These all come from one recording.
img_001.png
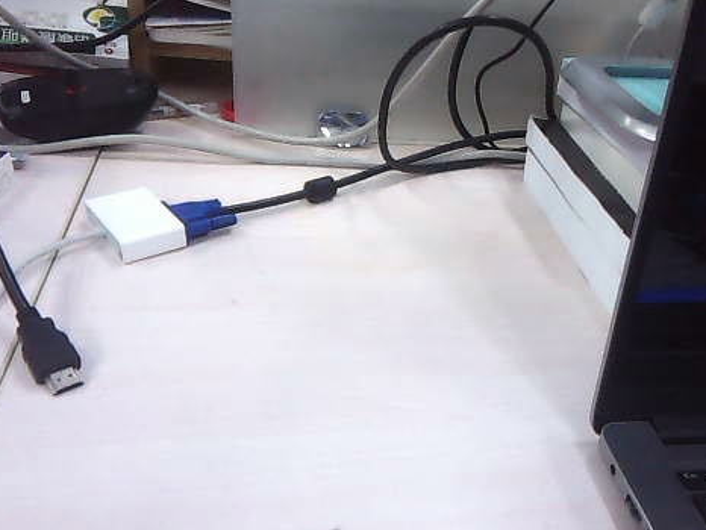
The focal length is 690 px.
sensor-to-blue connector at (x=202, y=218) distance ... 42.4 cm.
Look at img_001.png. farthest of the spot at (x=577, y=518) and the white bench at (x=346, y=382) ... The white bench at (x=346, y=382).
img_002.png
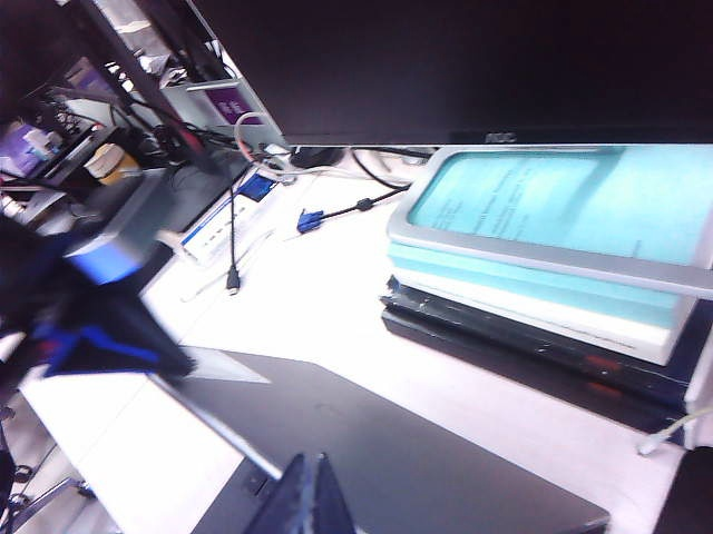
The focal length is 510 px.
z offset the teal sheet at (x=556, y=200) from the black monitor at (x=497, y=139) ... 5.9 cm.
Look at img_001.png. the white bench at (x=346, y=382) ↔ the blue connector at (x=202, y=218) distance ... 15.3 cm.
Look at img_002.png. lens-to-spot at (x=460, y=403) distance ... 46.4 cm.
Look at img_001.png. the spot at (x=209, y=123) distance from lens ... 58.0 cm.
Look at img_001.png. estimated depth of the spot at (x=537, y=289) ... 41.3 cm.
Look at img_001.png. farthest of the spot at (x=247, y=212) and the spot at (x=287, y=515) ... The spot at (x=247, y=212).
